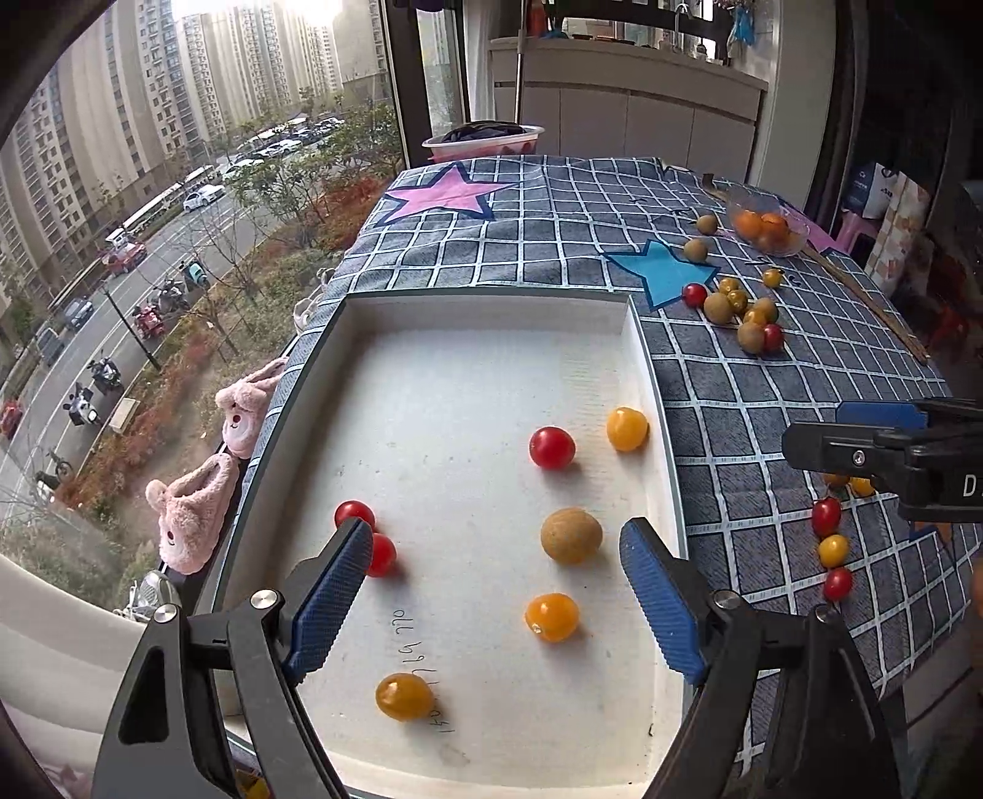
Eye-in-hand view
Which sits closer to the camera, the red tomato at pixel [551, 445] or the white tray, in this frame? The red tomato
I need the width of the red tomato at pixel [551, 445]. 0.024 m
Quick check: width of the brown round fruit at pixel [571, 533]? 0.027 m
